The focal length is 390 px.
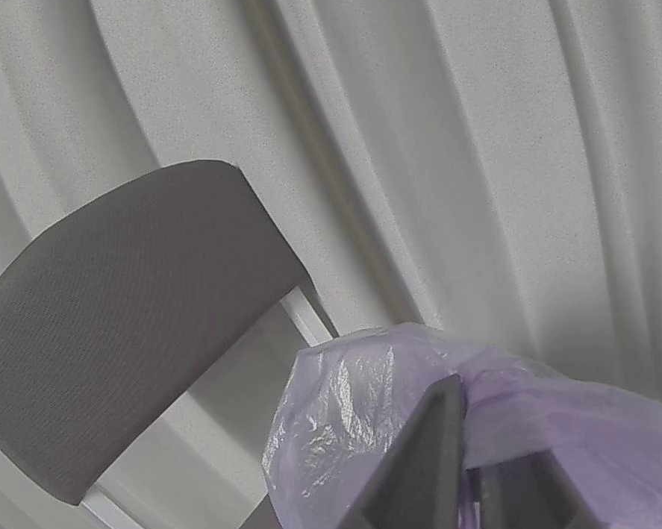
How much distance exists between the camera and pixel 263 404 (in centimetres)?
65.6

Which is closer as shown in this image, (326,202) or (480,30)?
(480,30)

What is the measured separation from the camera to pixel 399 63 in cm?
38.4

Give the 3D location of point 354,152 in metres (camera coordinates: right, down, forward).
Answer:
(0.022, -0.116, 0.400)

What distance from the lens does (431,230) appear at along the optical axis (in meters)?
0.443

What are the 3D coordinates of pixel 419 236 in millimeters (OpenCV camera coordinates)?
(100, -30, 437)

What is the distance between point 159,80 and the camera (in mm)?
451

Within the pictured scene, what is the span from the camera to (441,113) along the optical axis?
1.392ft

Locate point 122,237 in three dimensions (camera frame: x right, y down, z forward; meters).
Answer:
(-0.217, -0.020, 0.402)

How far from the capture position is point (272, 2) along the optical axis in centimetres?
43.1

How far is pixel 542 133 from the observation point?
15.45 inches

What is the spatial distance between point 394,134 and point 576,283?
347mm

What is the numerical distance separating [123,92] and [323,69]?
0.972 ft

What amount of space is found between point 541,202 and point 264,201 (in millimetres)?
357

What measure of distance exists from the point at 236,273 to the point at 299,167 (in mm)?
145

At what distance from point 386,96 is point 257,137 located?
159 millimetres

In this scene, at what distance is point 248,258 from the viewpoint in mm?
487

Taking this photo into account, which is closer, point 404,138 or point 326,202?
point 404,138

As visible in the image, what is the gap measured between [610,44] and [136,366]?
2.186ft

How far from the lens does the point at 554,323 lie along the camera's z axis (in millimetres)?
557

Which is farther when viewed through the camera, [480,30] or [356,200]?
[356,200]
